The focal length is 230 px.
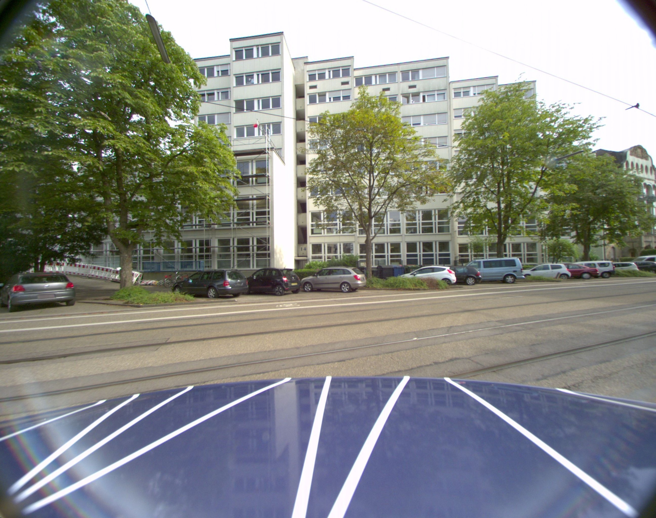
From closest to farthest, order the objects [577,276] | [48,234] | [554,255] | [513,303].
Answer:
[513,303], [48,234], [577,276], [554,255]

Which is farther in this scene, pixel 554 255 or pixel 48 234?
pixel 554 255

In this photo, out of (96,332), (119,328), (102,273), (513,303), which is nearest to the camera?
(96,332)

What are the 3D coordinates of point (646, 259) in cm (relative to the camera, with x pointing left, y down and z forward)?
(-4416, -27, 3206)

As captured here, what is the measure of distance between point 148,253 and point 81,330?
71.9 ft

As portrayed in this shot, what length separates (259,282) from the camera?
12.9m

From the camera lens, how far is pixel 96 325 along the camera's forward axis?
7173 millimetres

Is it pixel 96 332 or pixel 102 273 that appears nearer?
pixel 96 332

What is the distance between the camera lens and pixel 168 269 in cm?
1928

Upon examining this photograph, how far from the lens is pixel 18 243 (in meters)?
12.0

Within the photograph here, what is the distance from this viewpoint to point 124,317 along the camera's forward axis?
27.6 ft

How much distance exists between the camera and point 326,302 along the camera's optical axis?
1055 cm

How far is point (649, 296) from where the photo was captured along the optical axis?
1260 centimetres

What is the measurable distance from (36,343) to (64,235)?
11.6 m

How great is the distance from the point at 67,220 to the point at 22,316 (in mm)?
7370

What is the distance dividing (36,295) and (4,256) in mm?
7442

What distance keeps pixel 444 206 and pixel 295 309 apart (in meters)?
24.4

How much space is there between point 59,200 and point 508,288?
1081 inches

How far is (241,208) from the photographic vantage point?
24.2 metres

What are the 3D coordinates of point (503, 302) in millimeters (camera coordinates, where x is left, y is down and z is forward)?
(-8810, 2048, 11637)

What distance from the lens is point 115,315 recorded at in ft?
28.0

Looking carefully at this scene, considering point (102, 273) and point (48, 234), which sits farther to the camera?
point (102, 273)

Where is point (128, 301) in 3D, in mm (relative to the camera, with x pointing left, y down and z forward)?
(9383, 1884, 10760)
